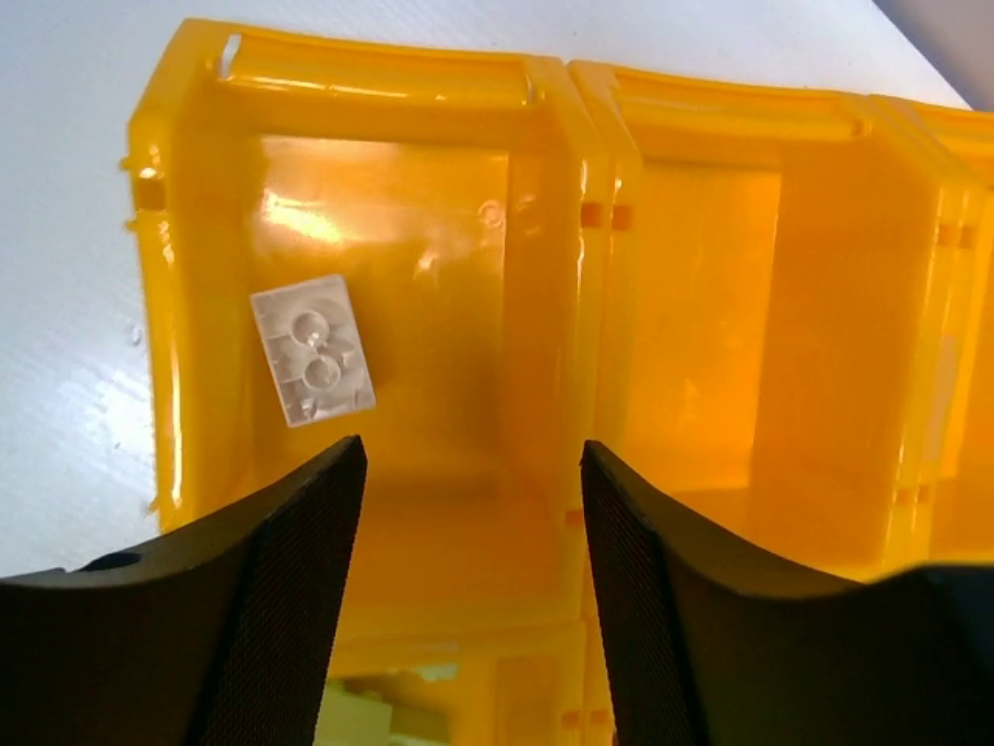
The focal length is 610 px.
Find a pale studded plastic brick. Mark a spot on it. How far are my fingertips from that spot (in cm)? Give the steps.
Where the fingertips would meet: pixel (470, 449), depth: about 14.9 cm
Pale studded plastic brick: pixel (305, 319), depth: about 20.8 cm
Ahead = object depth - fingertip depth = 20.8 - 14.9 = 5.9 cm
Right of the fingertips: about -5.9 cm
Down from the fingertips: about -3.7 cm
Straight-line distance = sqrt(ahead^2 + right^2 + down^2) = sqrt(5.9^2 + (-5.9)^2 + (-3.7)^2) = 9.1 cm
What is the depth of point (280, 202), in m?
0.22
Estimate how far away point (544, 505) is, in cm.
19.3
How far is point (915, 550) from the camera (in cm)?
21.1
